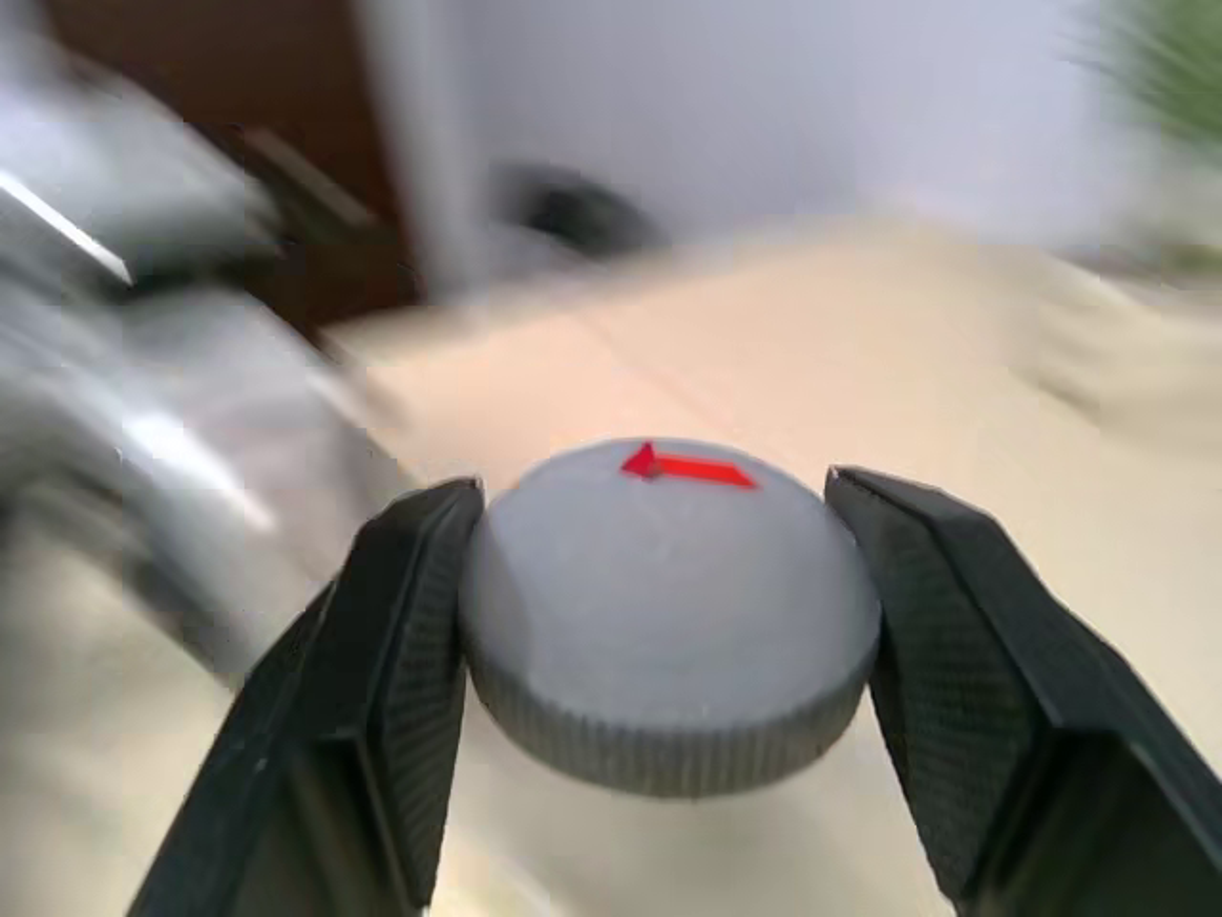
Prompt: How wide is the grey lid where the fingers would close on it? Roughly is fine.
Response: about 2 in

